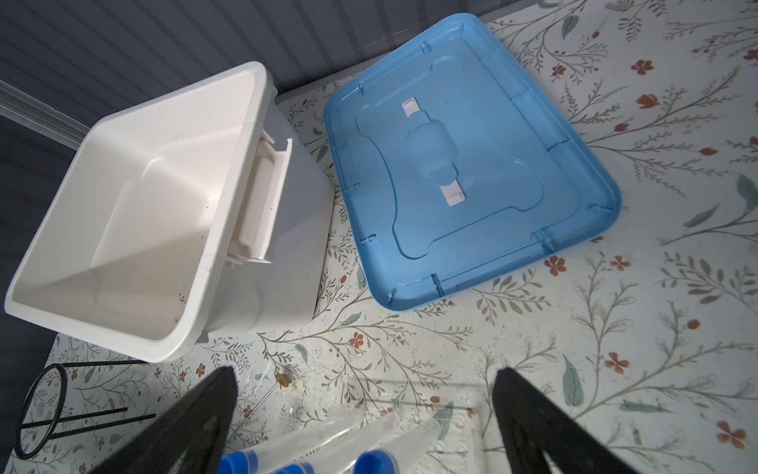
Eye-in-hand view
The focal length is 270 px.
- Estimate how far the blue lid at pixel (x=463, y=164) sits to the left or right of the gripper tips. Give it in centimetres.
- Right by 11.7 centimeters
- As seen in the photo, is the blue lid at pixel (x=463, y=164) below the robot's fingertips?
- No
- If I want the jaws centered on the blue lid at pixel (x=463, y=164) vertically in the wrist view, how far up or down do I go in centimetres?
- Up by 1.4 centimeters
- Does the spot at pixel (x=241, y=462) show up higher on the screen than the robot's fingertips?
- No
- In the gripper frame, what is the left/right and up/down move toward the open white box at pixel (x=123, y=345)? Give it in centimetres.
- Left by 16.5 centimeters, down by 6.1 centimeters
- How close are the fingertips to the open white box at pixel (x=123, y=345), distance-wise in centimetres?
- 18.9 centimeters
